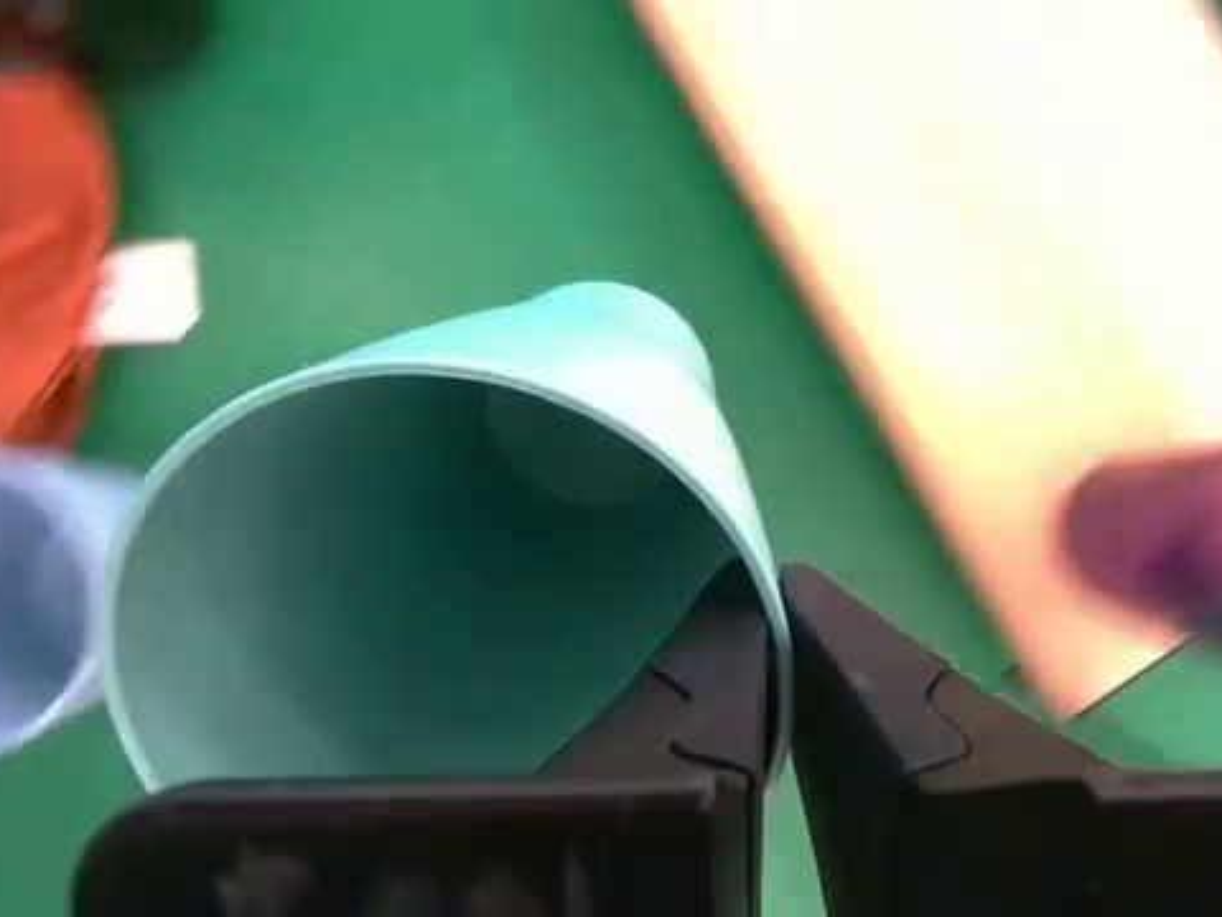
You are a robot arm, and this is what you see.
will need to grip the small white tag at pixel (146, 306), how wide is it
Answer in a sentence. -> I'd put it at 3.8 cm.
Depth reading at the small white tag at pixel (146, 306)? Answer in a sentence. -> The small white tag at pixel (146, 306) sits about 34.0 cm away.
Give the depth of the teal cup at pixel (436, 533) relative to the camera. Tell me briefly. -> Estimated at 16.3 cm.
Estimate how far the teal cup at pixel (436, 533) lies from the small white tag at pixel (146, 306) in the physical scene. Tell me briefly. -> Just about 26.6 cm.
